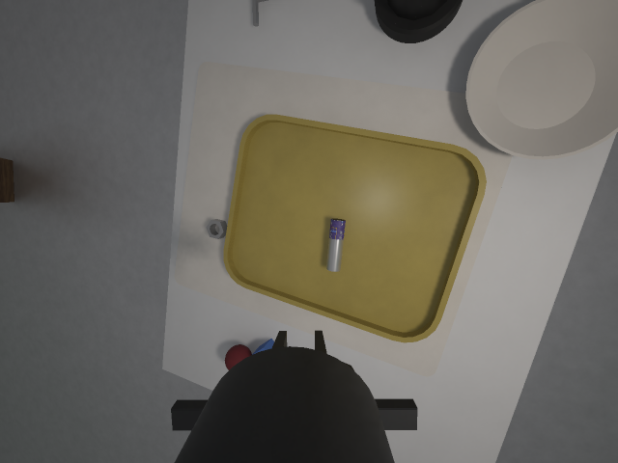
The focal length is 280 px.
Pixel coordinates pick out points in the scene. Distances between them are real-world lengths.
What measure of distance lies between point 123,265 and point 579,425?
2305 millimetres

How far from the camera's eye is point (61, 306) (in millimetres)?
1902

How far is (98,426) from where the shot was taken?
196.6 centimetres

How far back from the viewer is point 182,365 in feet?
1.57

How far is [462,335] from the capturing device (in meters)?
0.34

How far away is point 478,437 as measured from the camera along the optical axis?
0.35 metres

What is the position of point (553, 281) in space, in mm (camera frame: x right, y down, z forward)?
(264, 54, 302)

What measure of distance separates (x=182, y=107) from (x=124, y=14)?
157.3 centimetres

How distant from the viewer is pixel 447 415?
357mm

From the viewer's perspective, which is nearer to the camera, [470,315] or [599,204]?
[470,315]

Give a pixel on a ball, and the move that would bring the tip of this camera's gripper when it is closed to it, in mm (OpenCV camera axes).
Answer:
[237,355], offset (-98, 109, 229)

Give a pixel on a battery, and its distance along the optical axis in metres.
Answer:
(335, 245), 0.345 metres

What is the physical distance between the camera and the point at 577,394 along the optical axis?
1.07 m

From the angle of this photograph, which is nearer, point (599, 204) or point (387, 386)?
point (387, 386)

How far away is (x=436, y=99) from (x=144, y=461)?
8.573ft

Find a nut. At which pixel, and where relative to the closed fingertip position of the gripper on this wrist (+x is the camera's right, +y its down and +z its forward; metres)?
(212,230), offset (-0.136, -0.070, 0.239)

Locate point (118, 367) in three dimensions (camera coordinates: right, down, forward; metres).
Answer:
(-1.236, 0.880, 1.819)

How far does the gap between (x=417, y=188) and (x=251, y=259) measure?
0.789 feet

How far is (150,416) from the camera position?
5.890 feet

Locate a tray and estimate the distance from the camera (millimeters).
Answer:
(383, 211), 339 millimeters

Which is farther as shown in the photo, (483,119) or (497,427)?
(497,427)

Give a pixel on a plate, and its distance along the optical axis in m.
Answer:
(547,79), 0.275 m
